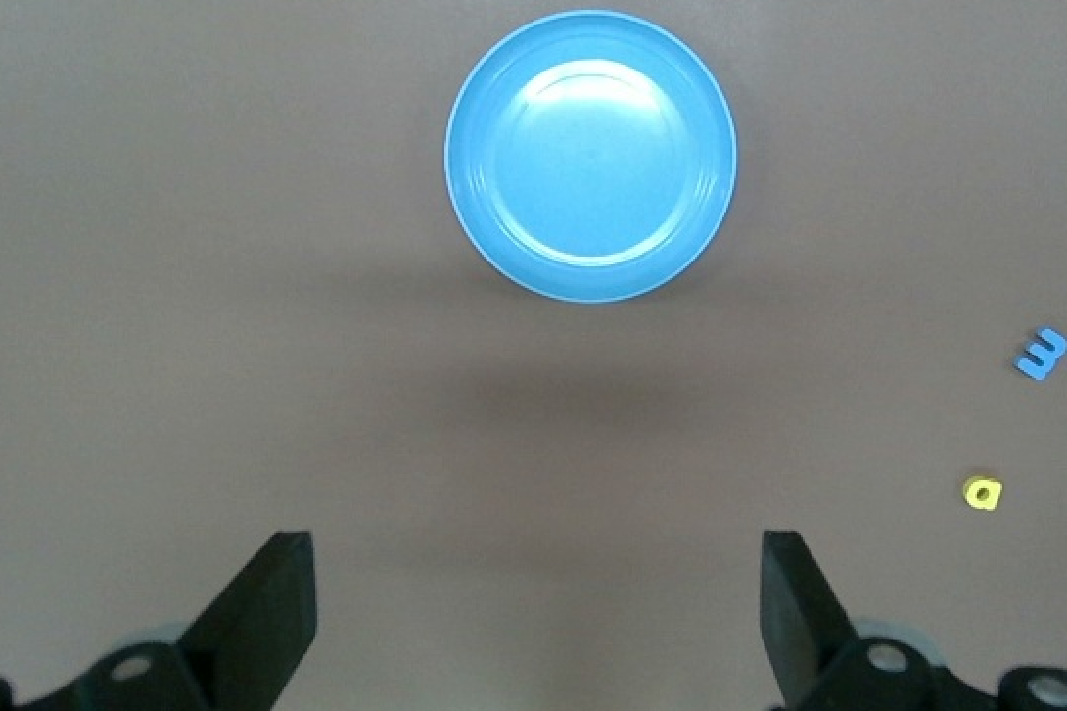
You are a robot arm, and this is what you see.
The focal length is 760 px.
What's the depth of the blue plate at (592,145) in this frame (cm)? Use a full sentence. From the viewpoint of this photo, the blue plate at (592,145) is 52.9 cm away.
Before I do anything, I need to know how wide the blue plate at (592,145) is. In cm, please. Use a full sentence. The width of the blue plate at (592,145) is 19.7 cm.
